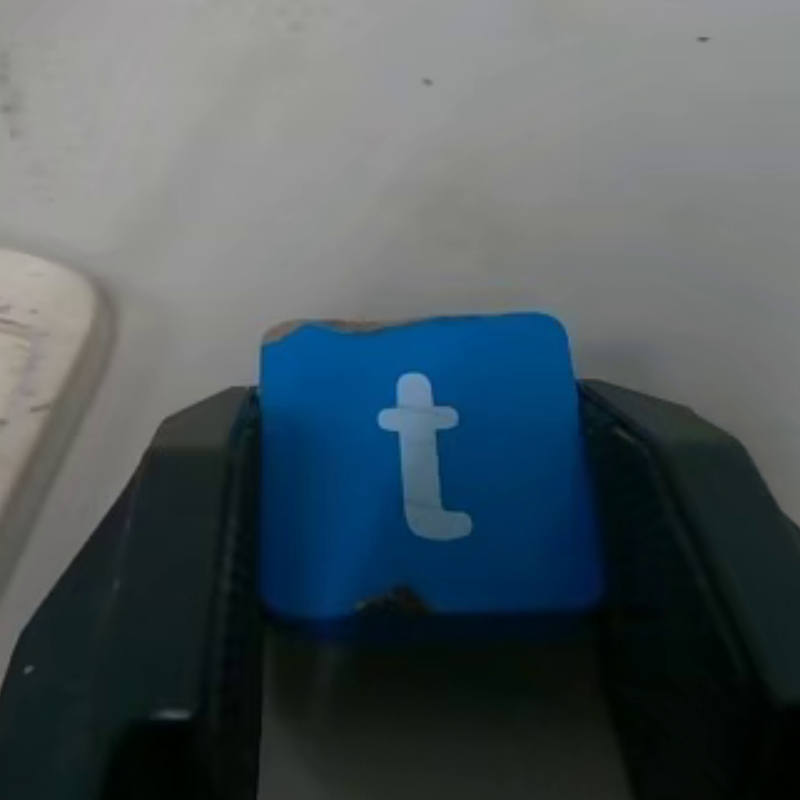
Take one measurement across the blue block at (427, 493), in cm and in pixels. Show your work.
True size ≈ 2.8 cm
Edge pixels: (420, 321), (433, 615)
Apparent size = √((433 − 420)² + (615 − 321)²) = 294 px
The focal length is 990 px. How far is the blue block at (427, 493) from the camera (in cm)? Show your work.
Distance from the camera = focal length × true size ÷ apparent size = 990 × 2.8 ÷ 294 = 9.4 cm
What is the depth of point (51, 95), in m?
0.136
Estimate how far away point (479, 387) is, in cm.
9.3
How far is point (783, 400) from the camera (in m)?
0.105
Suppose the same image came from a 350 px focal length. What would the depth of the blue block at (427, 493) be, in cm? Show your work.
Distance from the camera = focal length × true size ÷ apparent size = 350 × 2.8 ÷ 294 = 3.3 cm
